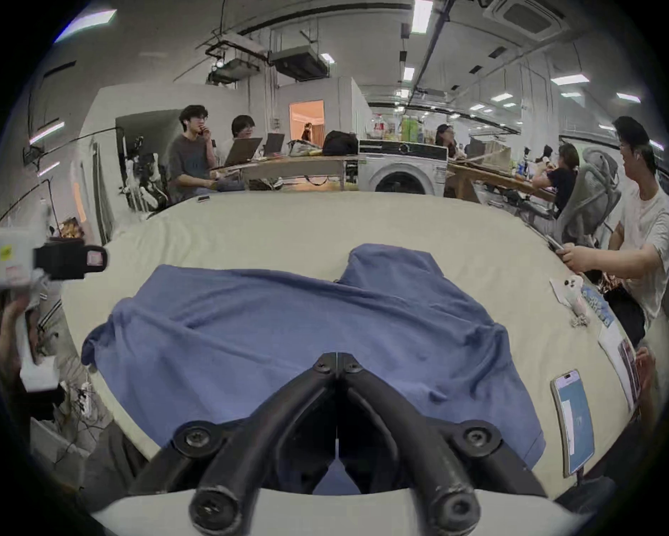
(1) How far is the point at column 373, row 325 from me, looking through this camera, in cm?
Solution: 25 cm
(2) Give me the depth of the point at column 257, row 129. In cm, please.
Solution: 488 cm
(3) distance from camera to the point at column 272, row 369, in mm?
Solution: 200 mm
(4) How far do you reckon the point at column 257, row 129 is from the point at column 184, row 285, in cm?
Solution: 654 cm
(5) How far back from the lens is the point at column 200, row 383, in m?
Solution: 0.17 m
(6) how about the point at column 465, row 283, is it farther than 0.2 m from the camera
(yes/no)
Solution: yes
